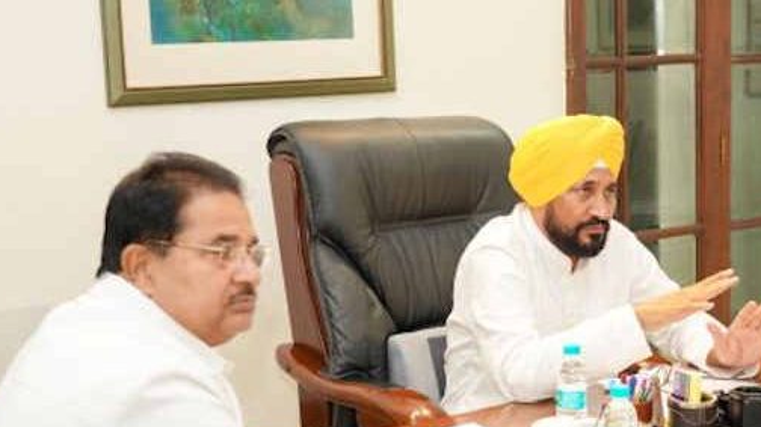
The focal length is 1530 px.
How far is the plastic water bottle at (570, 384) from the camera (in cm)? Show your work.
Edge pixels: (574, 342), (569, 416)
True size ~ 12.7 cm
Size in pixels = sqrt((574 - 569)**2 + (416 - 342)**2) = 74 px
Depth = focal length * true size / size in pixels = 1530 * 12.7 / 74 = 262.6 cm
